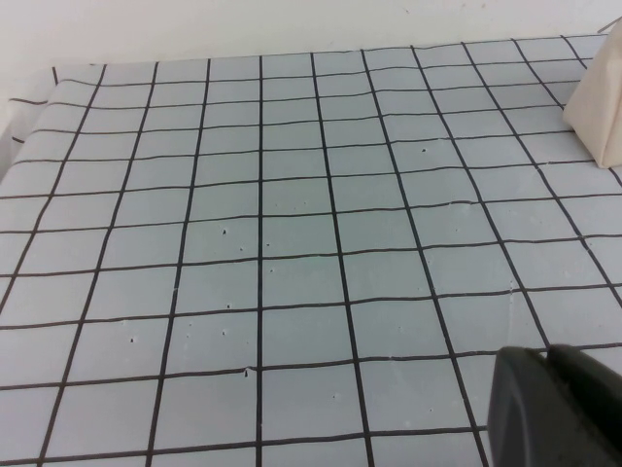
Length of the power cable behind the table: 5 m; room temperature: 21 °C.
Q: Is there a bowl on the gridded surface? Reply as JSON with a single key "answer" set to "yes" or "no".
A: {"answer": "no"}
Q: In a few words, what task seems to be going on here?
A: Possibly approaching or moving away from an object
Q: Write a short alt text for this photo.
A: A pale surface marked with a grid of dark lines, with a beige object at the upper right and a dark gripper part at the lower right.
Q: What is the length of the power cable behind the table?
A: The power cable behind the table is 5 m long.
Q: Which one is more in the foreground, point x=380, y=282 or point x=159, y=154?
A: point x=380, y=282
